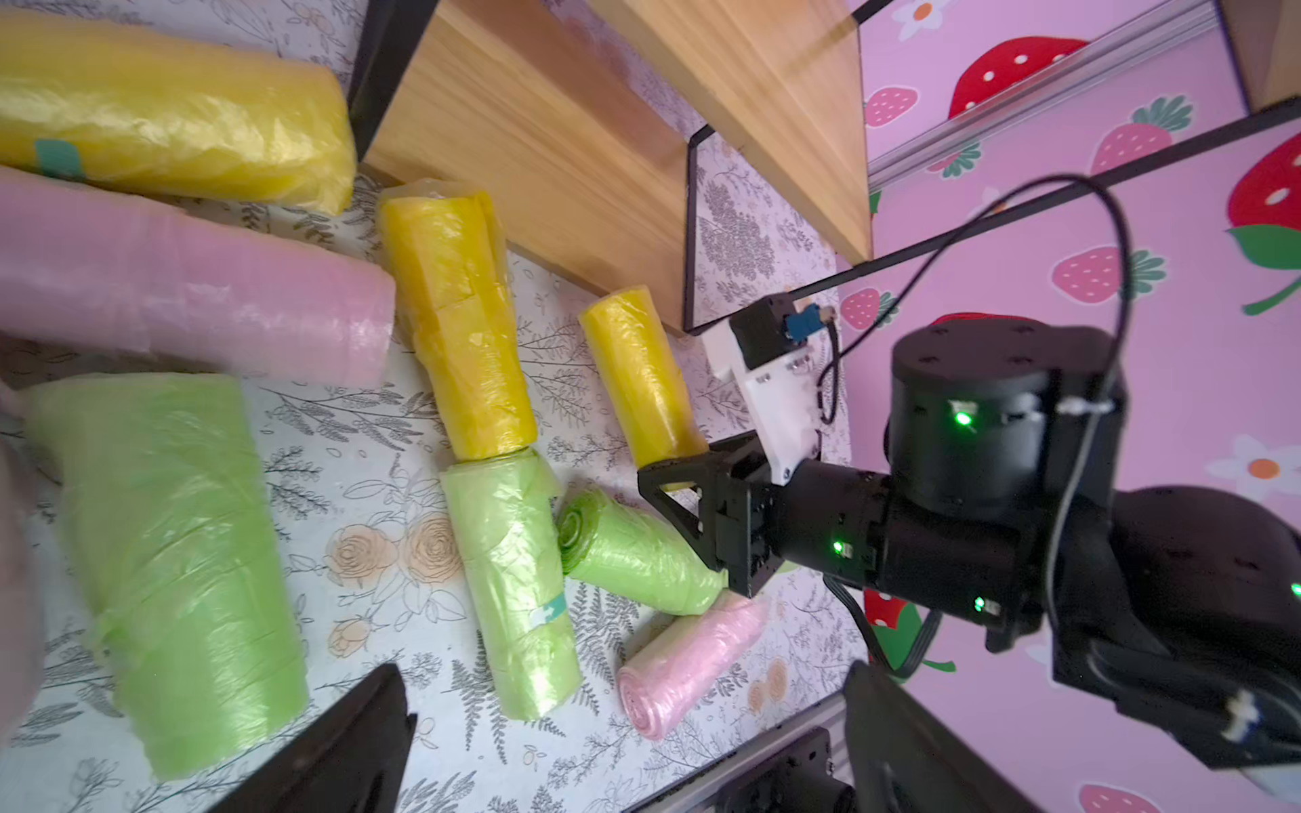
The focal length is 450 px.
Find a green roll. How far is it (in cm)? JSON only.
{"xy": [164, 517], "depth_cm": 16.2}
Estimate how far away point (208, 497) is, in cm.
17.2
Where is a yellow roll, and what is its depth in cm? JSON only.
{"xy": [639, 370], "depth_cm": 29.5}
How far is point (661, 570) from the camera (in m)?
0.313
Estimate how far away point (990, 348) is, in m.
0.165
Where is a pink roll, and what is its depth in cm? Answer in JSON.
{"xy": [124, 275], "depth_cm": 16.2}
